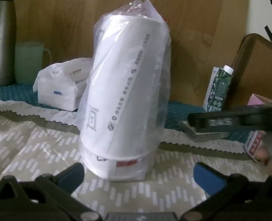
Find the depth of the white plastic-bagged tissue pack at (59, 88). (in mm)
Answer: 261
Nearer to camera: pixel (16, 68), or pixel (263, 86)?
Answer: pixel (16, 68)
Quick one: depth of pixel (171, 117)? (in mm)
Answer: 328
Is pixel (141, 152) nearer to the camera than pixel (189, 103), or the other way round?
Answer: pixel (141, 152)
Estimate depth: pixel (162, 182). (in mm)
Answer: 171
Distance of pixel (53, 152) from the lens? (in mm)
Answer: 181
